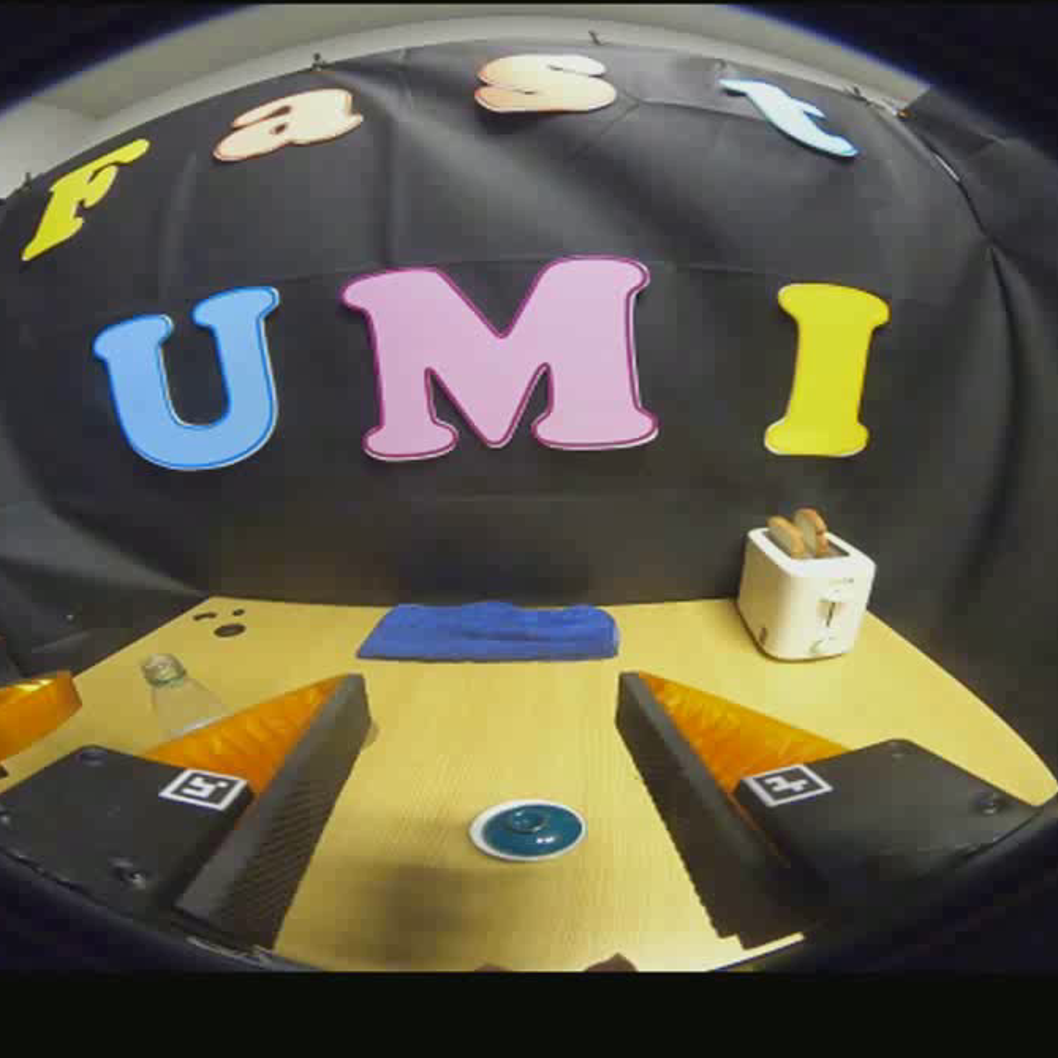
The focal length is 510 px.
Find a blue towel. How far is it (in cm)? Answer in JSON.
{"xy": [476, 633], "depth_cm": 73.1}
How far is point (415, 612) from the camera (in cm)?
79.1
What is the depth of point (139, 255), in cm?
57.8
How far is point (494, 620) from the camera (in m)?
0.759
